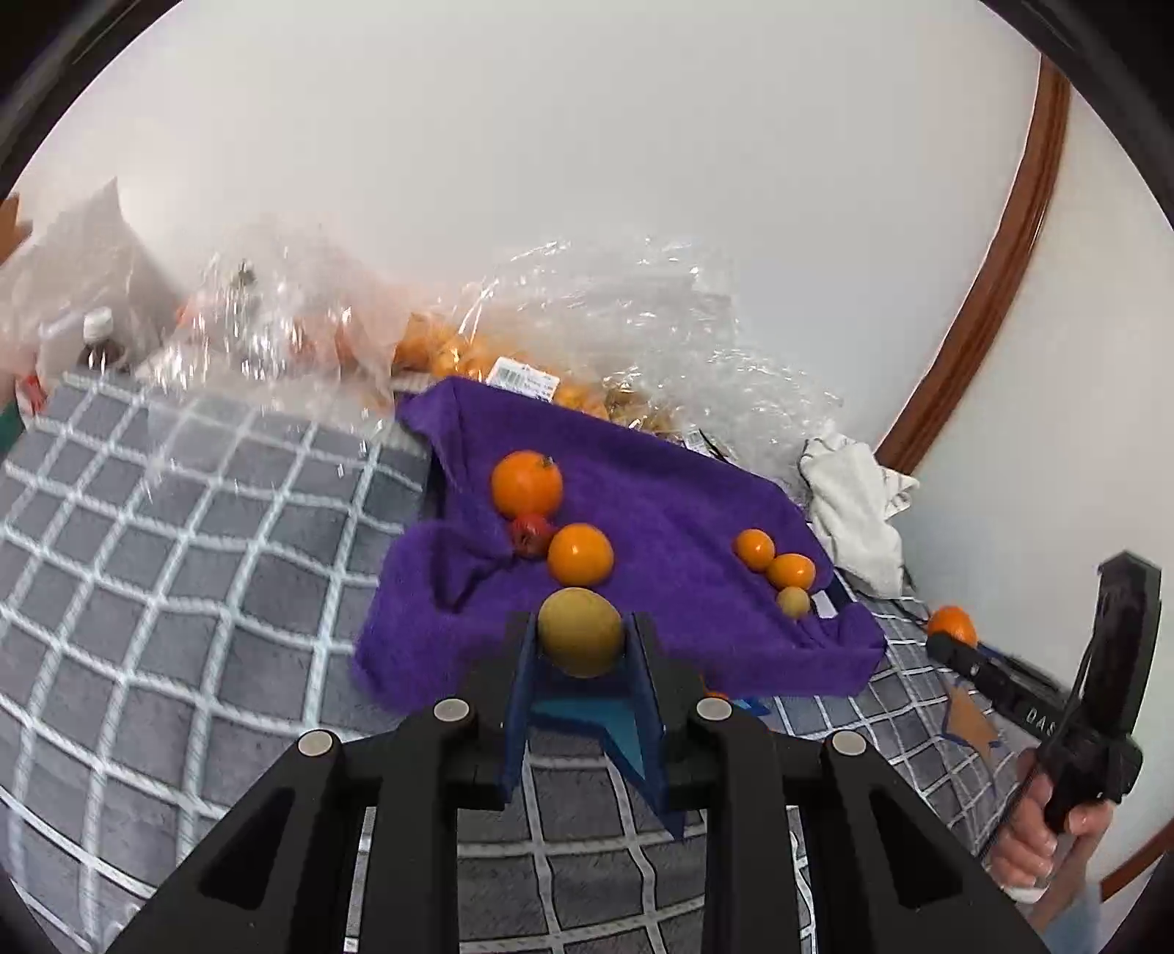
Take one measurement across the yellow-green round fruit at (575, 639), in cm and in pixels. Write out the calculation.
Physical size ~ 2.2 cm
Edges: (561, 669), (598, 594)
Apparent size = sqrt((598 - 561)**2 + (669 - 594)**2) = 84 px
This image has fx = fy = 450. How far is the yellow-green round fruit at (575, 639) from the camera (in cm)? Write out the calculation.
Depth = focal length * physical size / apparent size = 450 * 2.2 / 84 = 11.8 cm
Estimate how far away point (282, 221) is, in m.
0.306
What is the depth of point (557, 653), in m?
0.113
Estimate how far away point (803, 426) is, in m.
0.499
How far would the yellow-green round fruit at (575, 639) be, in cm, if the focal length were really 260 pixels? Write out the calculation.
Depth = focal length * physical size / apparent size = 260 * 2.2 / 84 = 6.8 cm
